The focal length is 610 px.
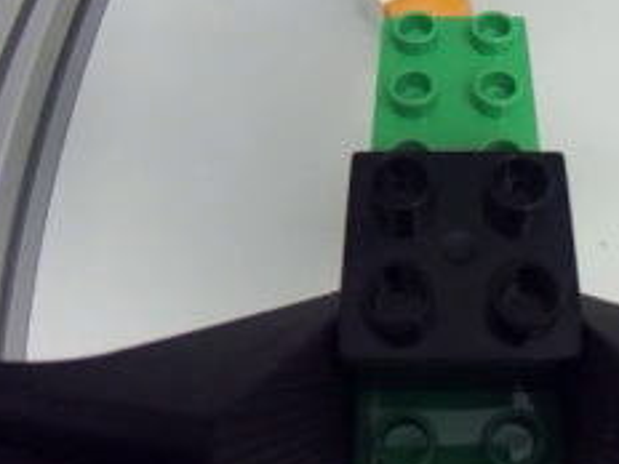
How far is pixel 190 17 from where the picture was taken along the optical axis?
28.9 centimetres

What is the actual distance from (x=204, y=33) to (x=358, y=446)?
9.44 inches

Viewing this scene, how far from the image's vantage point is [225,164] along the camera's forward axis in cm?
25.4

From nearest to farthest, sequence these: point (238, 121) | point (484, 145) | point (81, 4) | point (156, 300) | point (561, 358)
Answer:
point (561, 358) < point (484, 145) < point (156, 300) < point (238, 121) < point (81, 4)

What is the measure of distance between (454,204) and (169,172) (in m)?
0.19

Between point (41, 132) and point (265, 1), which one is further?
point (265, 1)

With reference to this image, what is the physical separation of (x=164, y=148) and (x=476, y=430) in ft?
0.69

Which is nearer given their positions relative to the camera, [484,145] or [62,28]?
[484,145]

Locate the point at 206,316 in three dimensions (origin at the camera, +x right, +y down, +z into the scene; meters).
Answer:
(-0.040, 0.033, 0.232)

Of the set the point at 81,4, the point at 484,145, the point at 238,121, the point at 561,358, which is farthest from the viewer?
the point at 81,4

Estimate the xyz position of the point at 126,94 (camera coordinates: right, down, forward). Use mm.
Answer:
(-90, -62, 278)

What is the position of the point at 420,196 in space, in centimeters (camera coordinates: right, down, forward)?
(1.5, -0.5, 8.1)

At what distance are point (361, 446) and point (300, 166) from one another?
6.65 inches

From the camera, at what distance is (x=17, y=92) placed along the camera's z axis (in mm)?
242

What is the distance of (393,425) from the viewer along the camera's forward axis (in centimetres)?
8.6

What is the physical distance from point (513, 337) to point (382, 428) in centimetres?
2.6

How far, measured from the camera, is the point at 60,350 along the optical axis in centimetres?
23.8

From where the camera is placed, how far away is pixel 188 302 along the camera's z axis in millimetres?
235

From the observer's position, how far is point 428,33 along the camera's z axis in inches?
4.69

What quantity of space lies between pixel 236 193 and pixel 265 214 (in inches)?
0.65

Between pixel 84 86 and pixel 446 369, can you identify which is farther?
pixel 84 86

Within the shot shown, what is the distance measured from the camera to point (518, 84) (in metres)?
0.10

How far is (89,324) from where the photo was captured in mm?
240
